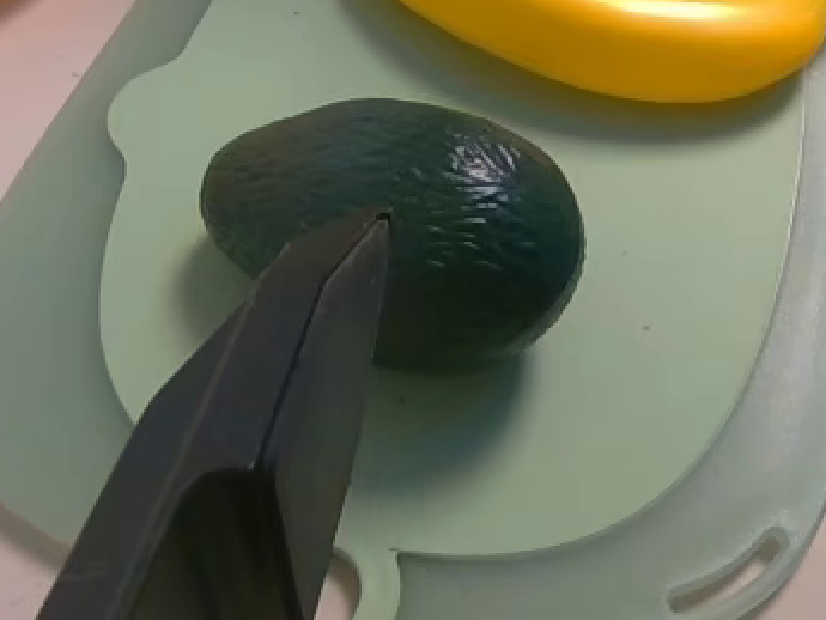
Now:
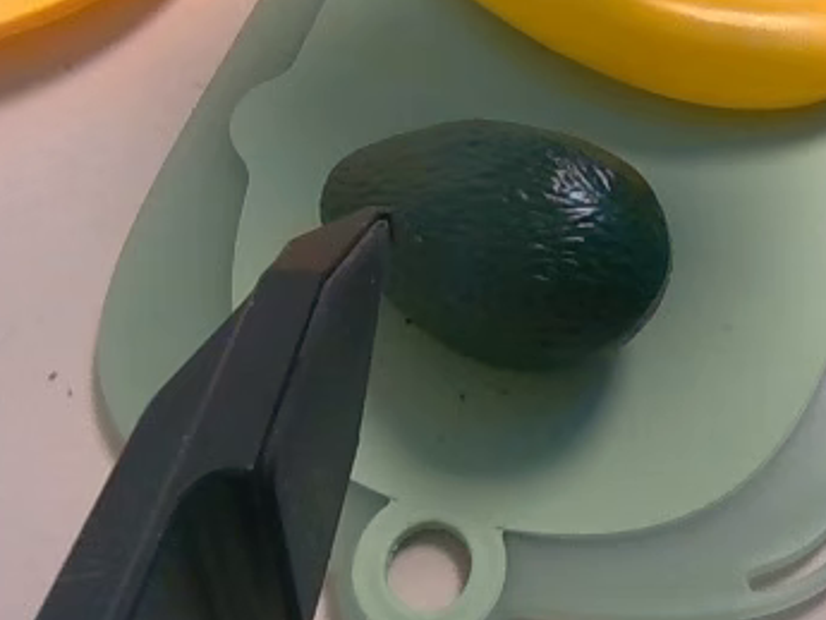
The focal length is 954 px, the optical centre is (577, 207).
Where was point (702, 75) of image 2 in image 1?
[621, 64]
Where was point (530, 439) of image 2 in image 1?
[429, 451]
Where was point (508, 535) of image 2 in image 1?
[403, 557]
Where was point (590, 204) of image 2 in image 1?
[492, 183]
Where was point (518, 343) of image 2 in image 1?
[412, 338]
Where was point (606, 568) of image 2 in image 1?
[512, 592]
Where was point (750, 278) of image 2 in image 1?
[671, 277]
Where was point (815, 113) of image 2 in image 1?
[739, 107]
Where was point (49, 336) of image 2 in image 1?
out of view
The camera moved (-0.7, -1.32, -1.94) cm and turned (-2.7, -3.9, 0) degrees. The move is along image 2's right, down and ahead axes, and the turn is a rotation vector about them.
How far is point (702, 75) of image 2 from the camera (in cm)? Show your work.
Match in image 1: (621, 64)
Lens distortion: small
Without the rotation = (621, 64) rotated by (2.7, 3.9, 0) degrees = (687, 17)
Parallax in y = 17 − 75 = -58 px
Pixels from centre = 17 − 207 = -190 px
Depth = (focal length × move down − pixels from centre × move ahead) ÷ parallax = (954 × (-1.32) − (-190) × (-1.94)) ÷ (-58) = (-1259.28 − 368.6) ÷ (-58) = -1627.88 ÷ (-58) = 28.1 cm
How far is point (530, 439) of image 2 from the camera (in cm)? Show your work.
Match in image 1: (429, 451)
Lens distortion: small
Without the rotation = (429, 451) rotated by (2.7, 3.9, 0) degrees = (496, 402)
Parallax in y = 402 − 439 = -37 px
Pixels from centre = 402 − 207 = 195 px
Depth = (focal length × move down − pixels from centre × move ahead) ÷ parallax = (954 × (-1.32) − 195 × (-1.94)) ÷ (-37) = (-1259.28 − (-378.3)) ÷ (-37) = -880.98 ÷ (-37) = 23.8 cm
